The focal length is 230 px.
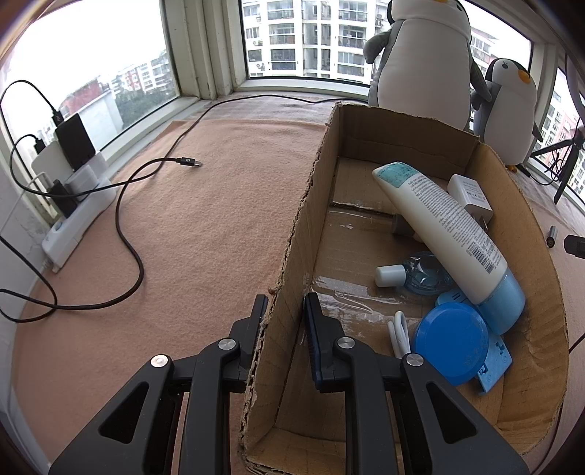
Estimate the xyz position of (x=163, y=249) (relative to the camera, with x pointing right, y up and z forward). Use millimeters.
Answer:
(-102, -5, 166)

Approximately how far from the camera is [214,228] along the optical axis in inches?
6.93

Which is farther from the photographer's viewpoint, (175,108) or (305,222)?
(175,108)

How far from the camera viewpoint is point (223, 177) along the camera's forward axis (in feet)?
0.712

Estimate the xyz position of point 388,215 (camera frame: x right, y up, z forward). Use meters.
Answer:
(0.083, 0.023, 0.171)

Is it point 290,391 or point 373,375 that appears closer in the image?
point 373,375

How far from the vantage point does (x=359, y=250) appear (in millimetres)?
154

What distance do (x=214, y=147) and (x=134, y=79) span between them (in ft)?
0.845

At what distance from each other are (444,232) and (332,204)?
0.093m

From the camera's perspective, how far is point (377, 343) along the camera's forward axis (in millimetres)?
114

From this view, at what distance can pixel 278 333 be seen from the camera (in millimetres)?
78

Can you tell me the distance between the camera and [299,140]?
0.833ft

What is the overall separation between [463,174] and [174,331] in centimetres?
31.0

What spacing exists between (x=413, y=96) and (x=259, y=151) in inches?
9.33

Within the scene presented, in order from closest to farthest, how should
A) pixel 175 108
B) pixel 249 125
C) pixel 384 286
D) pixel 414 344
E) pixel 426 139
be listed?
1. pixel 414 344
2. pixel 384 286
3. pixel 426 139
4. pixel 249 125
5. pixel 175 108

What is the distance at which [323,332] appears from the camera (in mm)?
87

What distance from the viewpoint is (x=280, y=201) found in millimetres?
191

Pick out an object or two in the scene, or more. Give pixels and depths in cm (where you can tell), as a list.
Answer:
- pale blue cap (501, 301)
- round blue lid (451, 344): 8.8 cm
- white charger (470, 196): 14.7 cm
- small clear bottle (413, 276)
- coiled white cable (398, 333)
- cardboard box (299, 227): 9.7 cm
